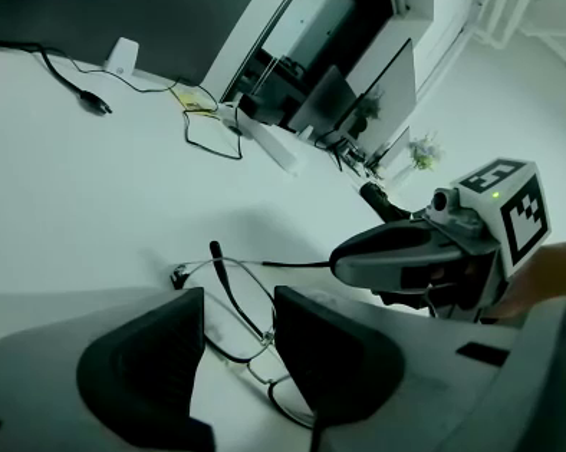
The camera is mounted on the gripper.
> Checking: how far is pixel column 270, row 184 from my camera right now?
approximately 31.1 centimetres
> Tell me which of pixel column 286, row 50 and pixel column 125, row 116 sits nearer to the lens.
pixel column 125, row 116
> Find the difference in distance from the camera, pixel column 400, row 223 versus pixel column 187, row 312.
approximately 14.6 centimetres
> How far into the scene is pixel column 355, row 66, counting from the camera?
approximately 120.1 centimetres
